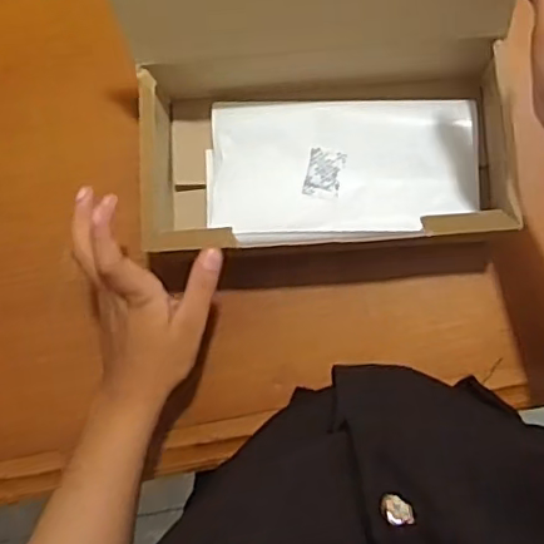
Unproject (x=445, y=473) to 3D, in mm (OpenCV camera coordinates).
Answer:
(75, 86, 299)

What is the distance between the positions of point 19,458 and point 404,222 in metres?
0.38

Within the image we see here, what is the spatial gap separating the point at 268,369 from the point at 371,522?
0.31 metres

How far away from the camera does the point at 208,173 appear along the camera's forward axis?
0.58m

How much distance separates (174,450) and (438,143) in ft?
1.07

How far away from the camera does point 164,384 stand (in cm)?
47.3

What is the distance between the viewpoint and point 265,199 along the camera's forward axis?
570 mm

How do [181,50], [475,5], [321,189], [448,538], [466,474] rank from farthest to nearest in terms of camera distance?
1. [321,189]
2. [181,50]
3. [475,5]
4. [466,474]
5. [448,538]

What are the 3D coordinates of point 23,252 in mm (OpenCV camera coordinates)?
(-206, -17, 604)

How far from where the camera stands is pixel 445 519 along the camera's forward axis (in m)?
0.27

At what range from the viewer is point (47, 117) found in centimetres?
61.1

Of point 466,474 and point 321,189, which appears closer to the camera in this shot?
point 466,474

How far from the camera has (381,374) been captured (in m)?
0.42

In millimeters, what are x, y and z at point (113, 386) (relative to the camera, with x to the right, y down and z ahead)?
(-102, 74, 469)

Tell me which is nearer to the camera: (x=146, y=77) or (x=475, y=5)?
(x=475, y=5)

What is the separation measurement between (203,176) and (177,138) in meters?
0.04

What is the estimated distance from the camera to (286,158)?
22.41 inches

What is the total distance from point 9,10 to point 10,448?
0.38 meters

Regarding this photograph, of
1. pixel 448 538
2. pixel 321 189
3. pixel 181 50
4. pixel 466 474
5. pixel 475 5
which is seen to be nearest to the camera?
pixel 448 538

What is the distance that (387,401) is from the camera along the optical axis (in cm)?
37.4

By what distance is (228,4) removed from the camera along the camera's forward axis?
1.499 ft

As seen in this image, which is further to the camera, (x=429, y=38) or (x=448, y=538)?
(x=429, y=38)

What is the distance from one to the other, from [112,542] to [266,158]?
300 millimetres
